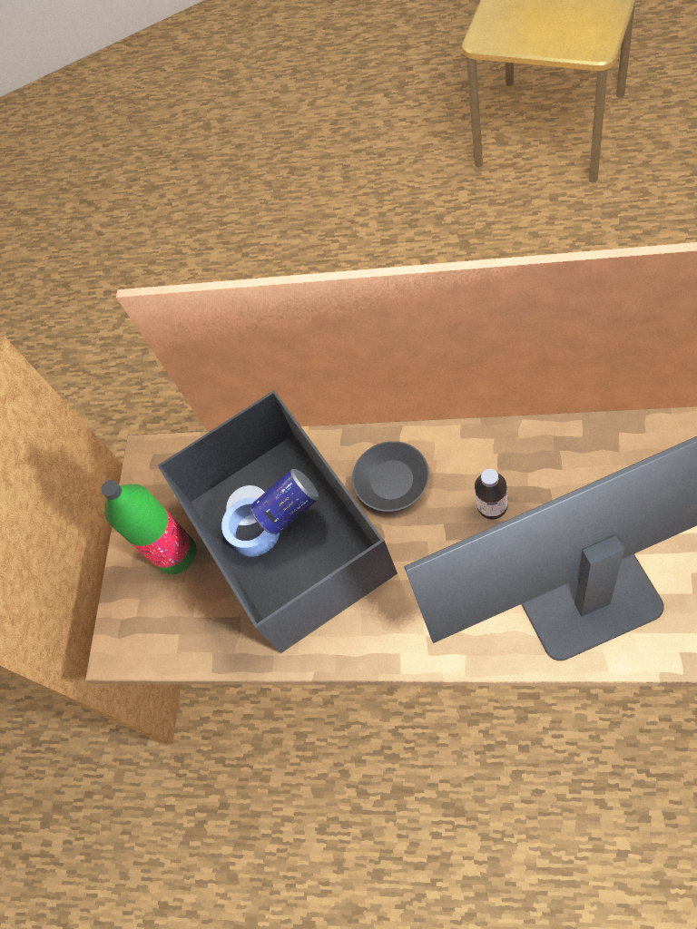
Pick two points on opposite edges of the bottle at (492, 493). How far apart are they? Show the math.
True size: about 5.6 cm
Endpoints: (475, 496), (507, 491)
Apparent size = sqrt((507 - 475)^2 + (496 - 491)^2) = 32 px
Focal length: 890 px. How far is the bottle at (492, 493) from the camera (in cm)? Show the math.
Depth = focal length * true size / apparent size = 890 * 5.6 / 32 = 155.8 cm
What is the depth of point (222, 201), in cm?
310.2
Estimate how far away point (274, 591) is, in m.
1.68
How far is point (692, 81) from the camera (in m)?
2.96
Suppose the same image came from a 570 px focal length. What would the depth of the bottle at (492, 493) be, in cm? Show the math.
Depth = focal length * true size / apparent size = 570 * 5.6 / 32 = 99.8 cm
